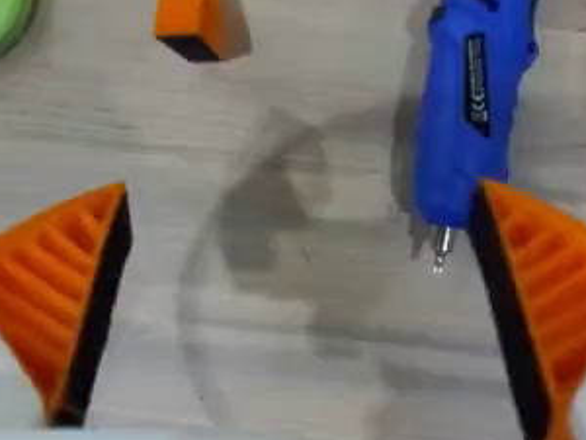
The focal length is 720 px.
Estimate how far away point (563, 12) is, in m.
0.388
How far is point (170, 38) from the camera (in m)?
0.311
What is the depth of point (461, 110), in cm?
34.7
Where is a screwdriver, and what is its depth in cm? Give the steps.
Pixel: (477, 30)
Endpoints: (427, 39), (536, 53)
Apparent size = sqrt((536 - 427)^2 + (53 - 39)^2) = 110 px
True size ≈ 5.5 cm
Depth = focal length * true size / apparent size = 720 * 5.5 / 110 = 36.0 cm
